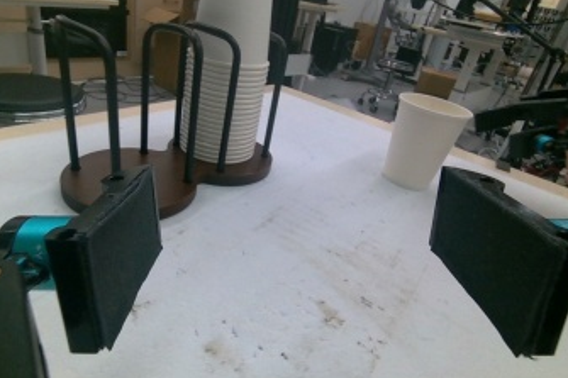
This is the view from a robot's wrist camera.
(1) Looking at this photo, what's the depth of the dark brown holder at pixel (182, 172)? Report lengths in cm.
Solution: Its depth is about 33.0 cm.
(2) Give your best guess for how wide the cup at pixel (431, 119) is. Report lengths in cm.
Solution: Probably around 6.0 cm.
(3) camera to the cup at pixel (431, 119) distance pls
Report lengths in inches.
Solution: About 14.4 in.
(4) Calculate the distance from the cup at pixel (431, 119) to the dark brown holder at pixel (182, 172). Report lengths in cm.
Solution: I get 24.8 cm.
